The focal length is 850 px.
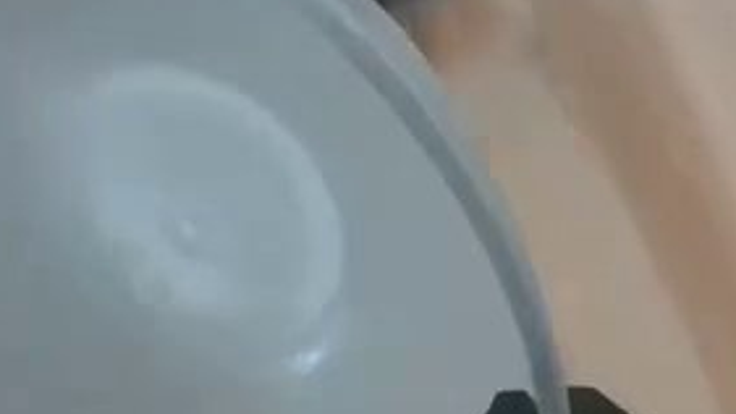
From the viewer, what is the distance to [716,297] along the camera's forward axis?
31.5cm

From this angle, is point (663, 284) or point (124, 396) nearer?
point (124, 396)

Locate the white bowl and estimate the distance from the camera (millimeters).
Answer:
(58, 247), 161 millimeters

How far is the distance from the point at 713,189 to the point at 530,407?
0.792 feet

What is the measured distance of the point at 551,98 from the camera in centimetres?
31.2

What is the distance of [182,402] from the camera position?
16.1cm

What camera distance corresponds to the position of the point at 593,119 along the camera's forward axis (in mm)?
311

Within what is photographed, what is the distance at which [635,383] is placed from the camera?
0.33 meters

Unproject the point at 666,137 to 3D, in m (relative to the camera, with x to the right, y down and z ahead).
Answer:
(0.111, -0.026, 0.309)

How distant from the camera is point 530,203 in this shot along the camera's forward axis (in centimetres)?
31.9

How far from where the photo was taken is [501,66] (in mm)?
312

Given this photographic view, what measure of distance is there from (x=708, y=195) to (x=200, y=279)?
22.0 cm

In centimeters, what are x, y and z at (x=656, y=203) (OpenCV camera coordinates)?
(10.9, -0.2, 31.3)

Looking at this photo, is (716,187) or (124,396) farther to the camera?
(716,187)

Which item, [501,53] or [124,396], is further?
[501,53]

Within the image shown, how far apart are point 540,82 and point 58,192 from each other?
198 millimetres

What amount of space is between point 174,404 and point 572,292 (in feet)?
0.65

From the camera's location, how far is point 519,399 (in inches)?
3.94
